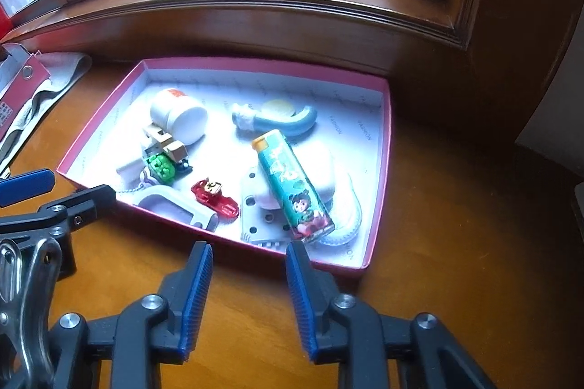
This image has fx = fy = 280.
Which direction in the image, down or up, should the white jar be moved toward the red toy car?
down
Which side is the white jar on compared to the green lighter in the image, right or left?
left
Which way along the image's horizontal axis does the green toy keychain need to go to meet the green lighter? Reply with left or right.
right
